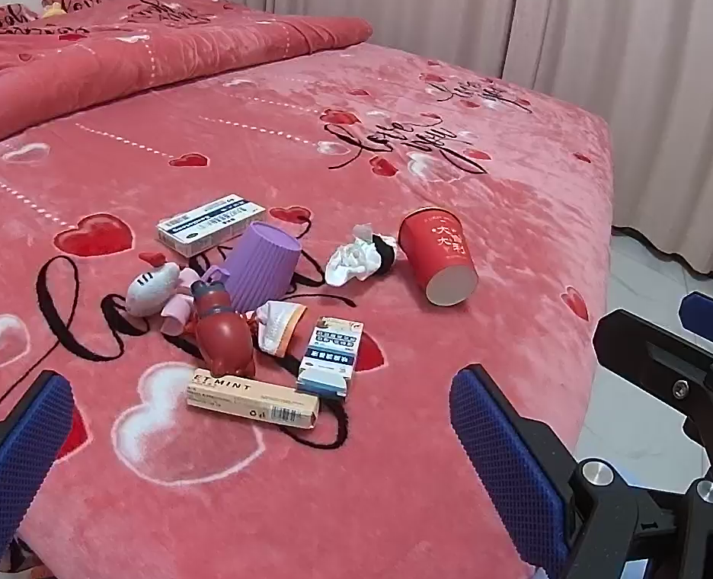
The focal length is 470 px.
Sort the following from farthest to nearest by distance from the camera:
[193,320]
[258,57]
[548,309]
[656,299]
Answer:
1. [656,299]
2. [258,57]
3. [548,309]
4. [193,320]

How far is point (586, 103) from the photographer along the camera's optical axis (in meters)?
1.657

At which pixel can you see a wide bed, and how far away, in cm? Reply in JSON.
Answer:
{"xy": [414, 490], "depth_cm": 28.9}

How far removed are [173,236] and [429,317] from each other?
263 millimetres

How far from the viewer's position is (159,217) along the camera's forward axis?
1.642ft

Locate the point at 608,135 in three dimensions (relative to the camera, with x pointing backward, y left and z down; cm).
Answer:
(-123.4, -79.5, -43.6)

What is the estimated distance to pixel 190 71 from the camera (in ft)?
3.243

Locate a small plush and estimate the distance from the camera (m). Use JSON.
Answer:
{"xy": [151, 288], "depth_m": 0.348}

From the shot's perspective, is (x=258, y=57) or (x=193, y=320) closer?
(x=193, y=320)

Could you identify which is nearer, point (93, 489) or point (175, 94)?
point (93, 489)

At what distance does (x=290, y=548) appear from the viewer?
0.241m

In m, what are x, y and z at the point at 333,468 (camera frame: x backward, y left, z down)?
(-0.290, 0.011, 0.116)

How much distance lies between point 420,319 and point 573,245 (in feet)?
1.061

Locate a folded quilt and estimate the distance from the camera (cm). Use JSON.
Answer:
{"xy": [125, 71], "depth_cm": 81.9}

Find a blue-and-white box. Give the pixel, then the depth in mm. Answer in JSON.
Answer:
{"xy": [332, 358], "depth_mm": 339}

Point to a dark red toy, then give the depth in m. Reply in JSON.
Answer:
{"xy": [220, 330], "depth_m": 0.333}

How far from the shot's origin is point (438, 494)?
0.949 feet

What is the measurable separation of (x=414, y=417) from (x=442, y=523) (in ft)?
0.278

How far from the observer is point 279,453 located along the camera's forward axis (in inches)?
11.48

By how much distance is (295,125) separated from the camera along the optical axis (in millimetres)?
823

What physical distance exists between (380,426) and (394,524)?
0.250 ft

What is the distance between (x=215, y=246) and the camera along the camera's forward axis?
18.51 inches

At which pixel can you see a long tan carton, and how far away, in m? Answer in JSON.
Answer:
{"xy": [253, 400], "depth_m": 0.302}
